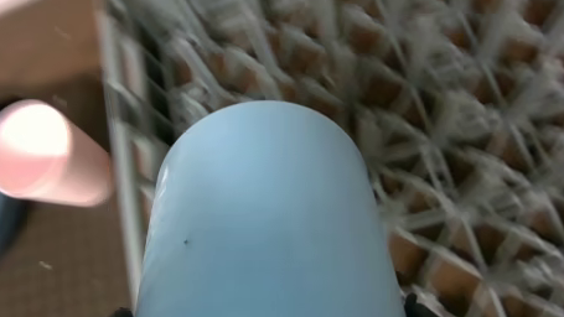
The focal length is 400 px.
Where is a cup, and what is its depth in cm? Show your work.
Pixel: (40, 164)
Edges: (42, 201), (55, 109)
Span in the image = √((55 - 42)² + (201 - 109)²) = 93 px
Physical span ≈ 7.3 cm
Depth = focal length · physical span / span in the image = 400 · 7.3 / 93 = 31.4 cm
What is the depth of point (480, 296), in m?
0.274
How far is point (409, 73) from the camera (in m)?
0.321
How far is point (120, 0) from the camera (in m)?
0.335
